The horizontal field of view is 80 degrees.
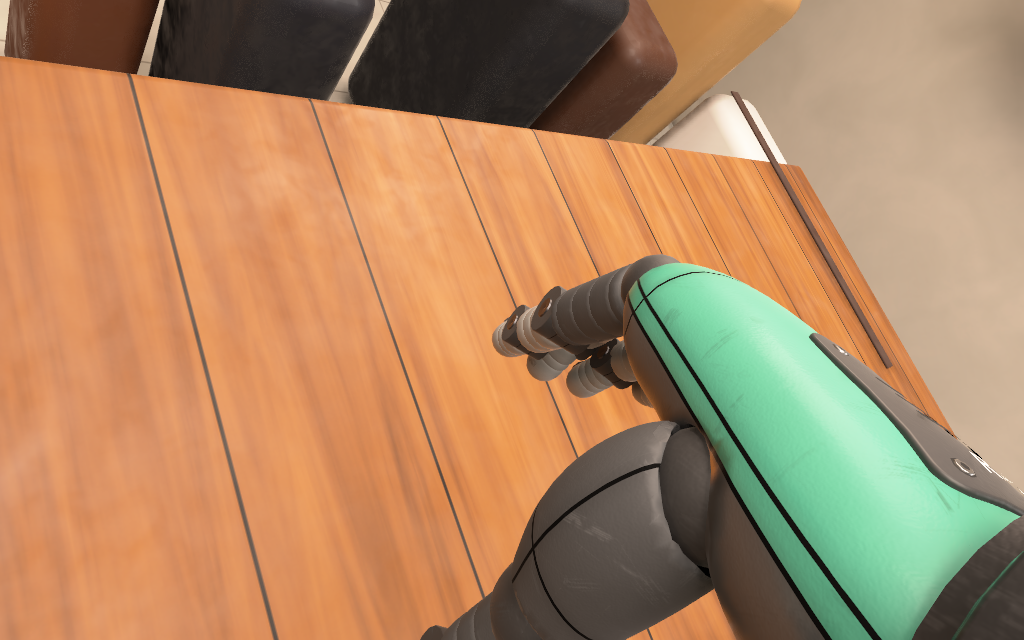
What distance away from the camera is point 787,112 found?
237.5 cm

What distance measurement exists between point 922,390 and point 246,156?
42.69 inches

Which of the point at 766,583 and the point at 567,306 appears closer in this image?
the point at 766,583

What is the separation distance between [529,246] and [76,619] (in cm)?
43.1

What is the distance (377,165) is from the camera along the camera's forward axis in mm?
517

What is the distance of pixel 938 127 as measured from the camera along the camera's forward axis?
6.646 feet

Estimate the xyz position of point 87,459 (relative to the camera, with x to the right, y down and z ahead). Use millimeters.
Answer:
(-216, 71, 310)

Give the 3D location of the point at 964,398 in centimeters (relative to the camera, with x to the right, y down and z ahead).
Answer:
(153.0, 26.5, 205.7)

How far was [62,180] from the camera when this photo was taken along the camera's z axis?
1.188ft

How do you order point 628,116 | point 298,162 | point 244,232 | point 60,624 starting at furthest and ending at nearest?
point 628,116 → point 298,162 → point 244,232 → point 60,624

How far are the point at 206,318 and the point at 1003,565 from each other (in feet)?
1.30

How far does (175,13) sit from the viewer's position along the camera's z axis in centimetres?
103.5

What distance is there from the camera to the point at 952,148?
2004 mm

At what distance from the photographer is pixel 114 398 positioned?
1.079ft

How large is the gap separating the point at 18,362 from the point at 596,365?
0.30 meters

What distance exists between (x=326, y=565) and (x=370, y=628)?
45mm

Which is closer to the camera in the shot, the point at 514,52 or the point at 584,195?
the point at 584,195

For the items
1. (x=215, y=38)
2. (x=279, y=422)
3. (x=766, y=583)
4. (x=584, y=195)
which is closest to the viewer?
(x=766, y=583)

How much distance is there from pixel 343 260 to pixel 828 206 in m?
2.31

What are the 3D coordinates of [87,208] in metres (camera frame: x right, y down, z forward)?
(-0.254, -0.067, 0.363)

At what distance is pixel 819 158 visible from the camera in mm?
2308

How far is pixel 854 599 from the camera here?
6.7cm

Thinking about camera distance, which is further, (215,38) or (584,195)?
(215,38)
